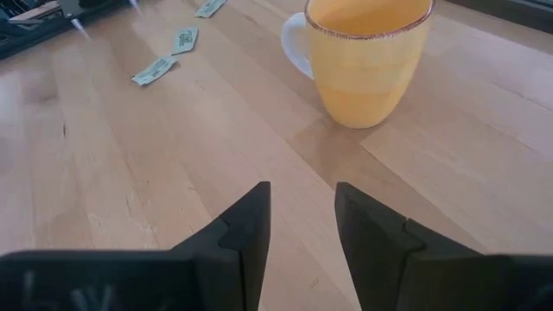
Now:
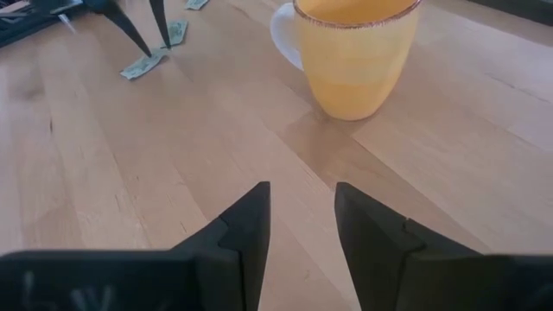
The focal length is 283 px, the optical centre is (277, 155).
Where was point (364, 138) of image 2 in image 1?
[372, 146]
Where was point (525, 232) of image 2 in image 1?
[535, 243]
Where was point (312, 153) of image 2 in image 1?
[320, 160]
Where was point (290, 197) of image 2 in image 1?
[299, 203]
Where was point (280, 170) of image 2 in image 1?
[289, 177]
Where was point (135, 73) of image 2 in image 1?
[146, 79]
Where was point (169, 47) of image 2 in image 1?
[180, 54]
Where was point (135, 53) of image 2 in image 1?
[146, 59]
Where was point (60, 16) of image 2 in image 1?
[73, 22]
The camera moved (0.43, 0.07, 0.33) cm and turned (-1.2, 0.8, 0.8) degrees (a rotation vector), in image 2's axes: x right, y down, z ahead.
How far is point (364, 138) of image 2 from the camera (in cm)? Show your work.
In image 1: (372, 146)
Lens distortion: small
With the camera's turn undone = (372, 146) rotated by (1.2, -0.8, -0.8) degrees = (368, 139)
Shift in x = 368 − 364 = 4 px, too small to triangulate
Estimated depth ≈ 24.4 cm
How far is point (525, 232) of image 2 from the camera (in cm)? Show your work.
In image 1: (535, 243)
Lens distortion: small
With the camera's turn undone = (535, 243) rotated by (1.2, -0.8, -0.8) degrees = (527, 232)
Shift in x = 527 − 525 = 2 px, too small to triangulate
Estimated depth ≈ 18.1 cm
